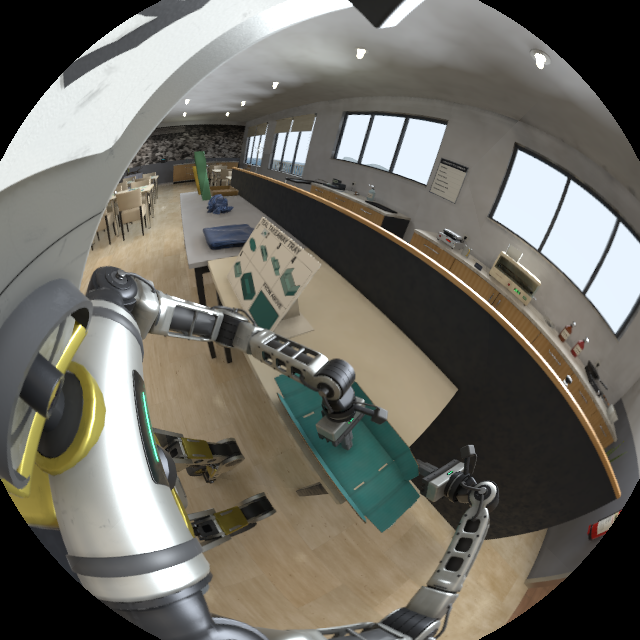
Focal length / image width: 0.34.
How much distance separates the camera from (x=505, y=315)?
1.577 m

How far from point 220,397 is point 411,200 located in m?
3.428

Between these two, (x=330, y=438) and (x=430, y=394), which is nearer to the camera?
(x=330, y=438)

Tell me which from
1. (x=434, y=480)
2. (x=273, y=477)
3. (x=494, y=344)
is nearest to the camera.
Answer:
(x=434, y=480)

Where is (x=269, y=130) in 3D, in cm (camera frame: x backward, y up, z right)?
(-528.3, 658.9, -175.6)

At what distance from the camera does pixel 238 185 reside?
6.830 ft

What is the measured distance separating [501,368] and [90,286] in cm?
100.8

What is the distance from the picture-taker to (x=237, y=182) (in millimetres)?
2095

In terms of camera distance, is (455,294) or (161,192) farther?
(161,192)

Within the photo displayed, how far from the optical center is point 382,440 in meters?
0.479

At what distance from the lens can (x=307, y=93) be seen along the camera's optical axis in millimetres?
2776

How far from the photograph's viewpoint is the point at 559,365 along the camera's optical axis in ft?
3.601

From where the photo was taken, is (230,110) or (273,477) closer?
(273,477)

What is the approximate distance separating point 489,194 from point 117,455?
3.262 meters

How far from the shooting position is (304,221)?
4.010ft

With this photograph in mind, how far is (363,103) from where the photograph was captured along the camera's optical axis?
253.5 centimetres

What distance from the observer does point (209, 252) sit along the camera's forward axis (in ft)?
3.283

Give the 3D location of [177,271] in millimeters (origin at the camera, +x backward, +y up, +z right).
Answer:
(-2103, 570, -1676)

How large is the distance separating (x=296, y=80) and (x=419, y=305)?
4.565 m

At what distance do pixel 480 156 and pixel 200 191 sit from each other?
3.402 meters

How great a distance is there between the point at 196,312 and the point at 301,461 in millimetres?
1098

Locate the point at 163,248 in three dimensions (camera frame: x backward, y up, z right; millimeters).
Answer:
(-2427, 1038, -2272)

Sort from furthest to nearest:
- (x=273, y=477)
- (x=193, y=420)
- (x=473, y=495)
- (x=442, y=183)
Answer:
(x=442, y=183)
(x=193, y=420)
(x=273, y=477)
(x=473, y=495)
